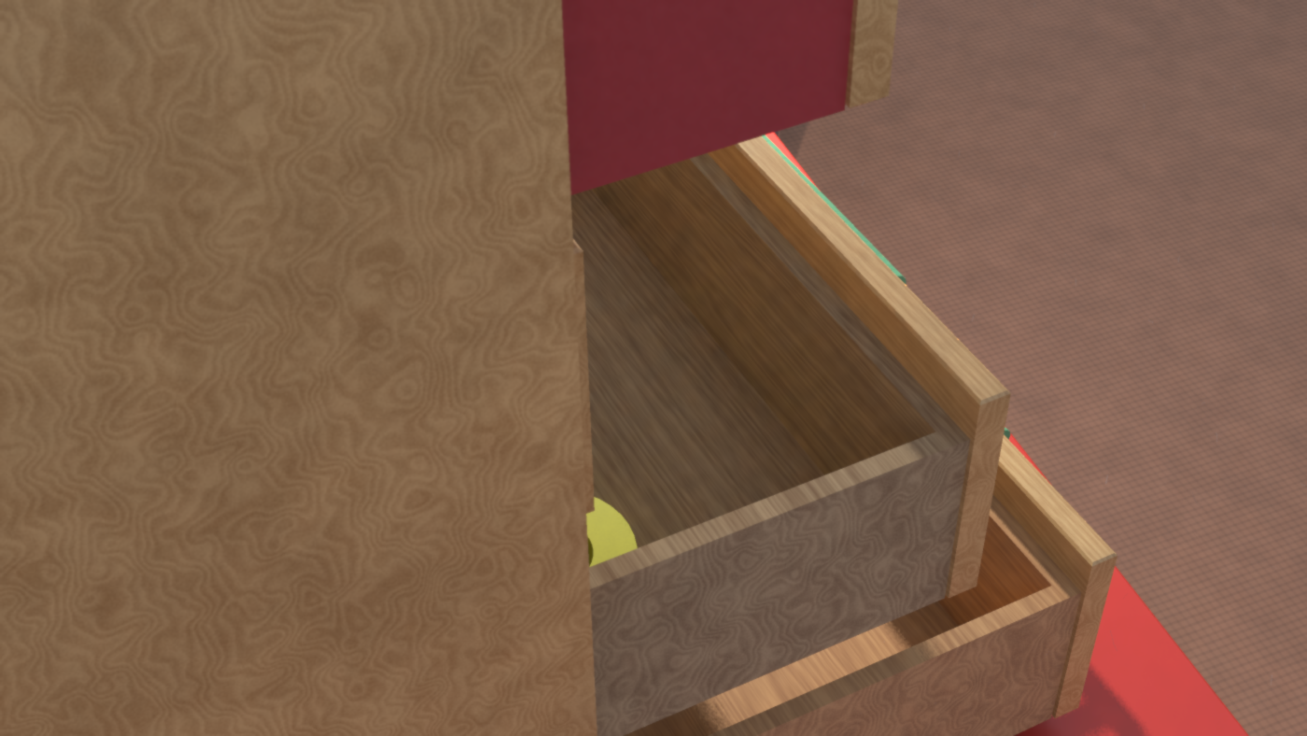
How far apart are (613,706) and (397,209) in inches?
9.68

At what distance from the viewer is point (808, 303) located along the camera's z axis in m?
0.632

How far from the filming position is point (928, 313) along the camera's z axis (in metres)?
0.591

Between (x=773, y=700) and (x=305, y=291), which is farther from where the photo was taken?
(x=773, y=700)

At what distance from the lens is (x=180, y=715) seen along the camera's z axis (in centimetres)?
44.2

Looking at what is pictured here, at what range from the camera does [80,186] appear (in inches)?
13.27

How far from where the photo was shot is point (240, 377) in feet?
1.261

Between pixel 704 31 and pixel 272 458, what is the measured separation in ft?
0.466

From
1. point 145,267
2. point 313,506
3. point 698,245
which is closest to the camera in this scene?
point 145,267

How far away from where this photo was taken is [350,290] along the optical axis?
1.260 ft

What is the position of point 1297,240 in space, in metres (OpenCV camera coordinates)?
(0.841, -0.167, 2.292)

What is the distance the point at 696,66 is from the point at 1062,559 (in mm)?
329

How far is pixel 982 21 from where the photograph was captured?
2693 millimetres

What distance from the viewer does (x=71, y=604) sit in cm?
40.2

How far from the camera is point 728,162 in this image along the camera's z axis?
2.215ft

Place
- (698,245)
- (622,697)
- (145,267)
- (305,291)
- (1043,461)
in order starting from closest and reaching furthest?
(145,267)
(305,291)
(622,697)
(698,245)
(1043,461)

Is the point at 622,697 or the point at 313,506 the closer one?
the point at 313,506

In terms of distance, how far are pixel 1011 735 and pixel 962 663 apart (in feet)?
0.244

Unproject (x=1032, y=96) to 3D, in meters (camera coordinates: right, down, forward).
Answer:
(0.549, -0.393, 2.542)

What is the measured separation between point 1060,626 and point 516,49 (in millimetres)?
402

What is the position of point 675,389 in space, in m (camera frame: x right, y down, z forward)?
(0.009, 0.008, 0.703)

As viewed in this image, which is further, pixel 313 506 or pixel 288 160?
pixel 313 506

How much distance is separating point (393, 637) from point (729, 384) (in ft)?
0.886
